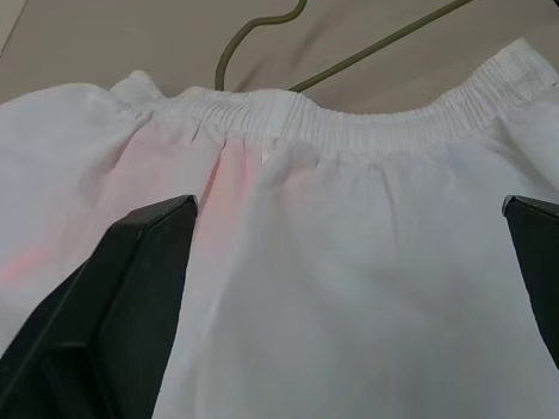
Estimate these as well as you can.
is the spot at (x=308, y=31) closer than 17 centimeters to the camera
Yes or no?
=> no
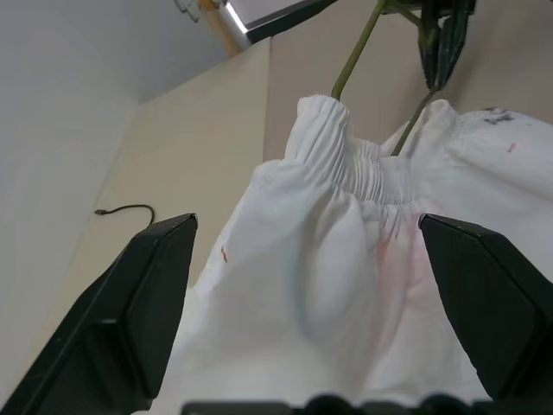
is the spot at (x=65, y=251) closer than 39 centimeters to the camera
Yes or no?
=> no
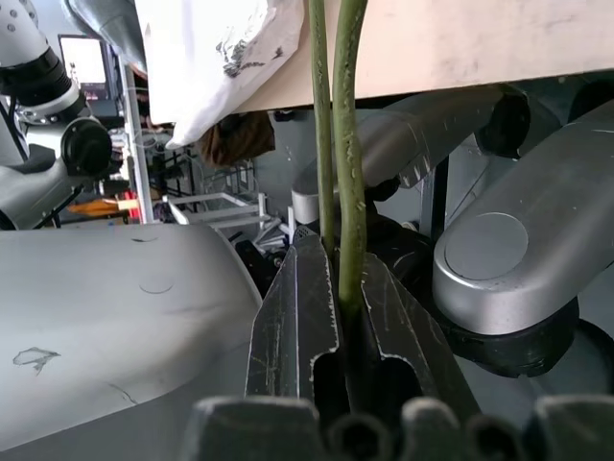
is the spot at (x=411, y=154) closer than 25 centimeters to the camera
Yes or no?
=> no
